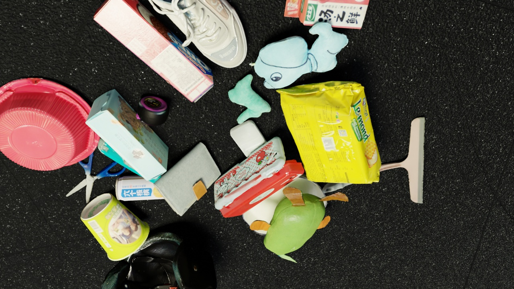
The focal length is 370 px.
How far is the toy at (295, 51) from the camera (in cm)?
64.5
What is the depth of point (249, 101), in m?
0.70
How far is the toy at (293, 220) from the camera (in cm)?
84.0
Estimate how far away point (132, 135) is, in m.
0.67
